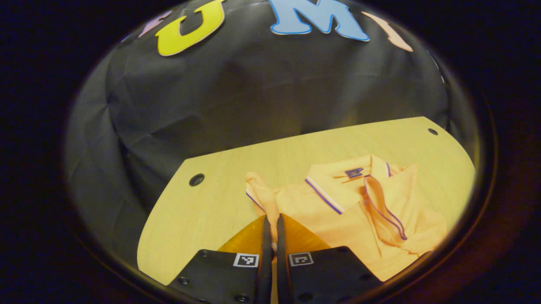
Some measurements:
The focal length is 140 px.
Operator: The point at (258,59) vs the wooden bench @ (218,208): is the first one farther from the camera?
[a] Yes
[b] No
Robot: a
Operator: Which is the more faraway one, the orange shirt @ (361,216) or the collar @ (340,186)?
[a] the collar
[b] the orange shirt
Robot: a
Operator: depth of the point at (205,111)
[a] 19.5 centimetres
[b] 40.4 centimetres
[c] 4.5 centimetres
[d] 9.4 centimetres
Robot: b
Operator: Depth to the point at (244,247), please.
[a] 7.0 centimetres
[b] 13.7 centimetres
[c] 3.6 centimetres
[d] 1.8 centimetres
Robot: a
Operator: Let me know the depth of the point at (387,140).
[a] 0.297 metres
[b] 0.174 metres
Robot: a
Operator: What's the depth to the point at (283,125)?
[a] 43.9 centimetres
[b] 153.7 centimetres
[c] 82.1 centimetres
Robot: a
